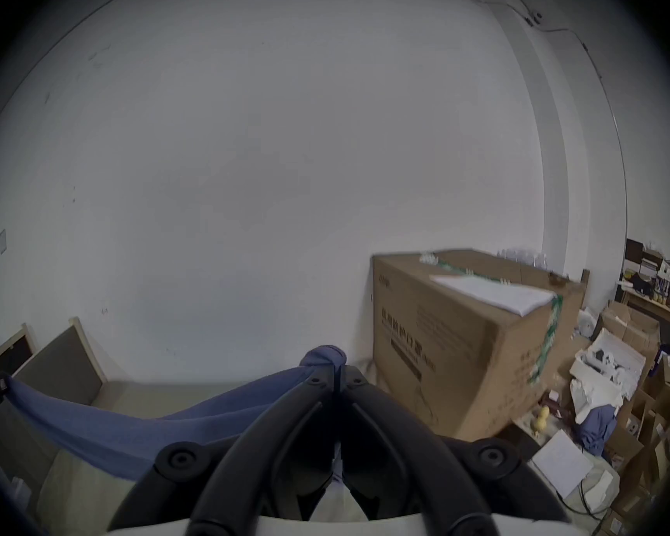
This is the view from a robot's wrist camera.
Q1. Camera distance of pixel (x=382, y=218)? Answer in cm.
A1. Around 85.2 cm.

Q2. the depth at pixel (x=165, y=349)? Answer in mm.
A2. Around 753 mm.

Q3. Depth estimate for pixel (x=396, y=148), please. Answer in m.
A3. Around 0.791 m.

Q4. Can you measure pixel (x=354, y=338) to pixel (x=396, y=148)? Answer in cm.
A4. Around 83.0 cm.

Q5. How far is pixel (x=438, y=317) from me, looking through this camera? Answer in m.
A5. Around 0.460 m.

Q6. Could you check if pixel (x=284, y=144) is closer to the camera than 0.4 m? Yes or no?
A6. No.

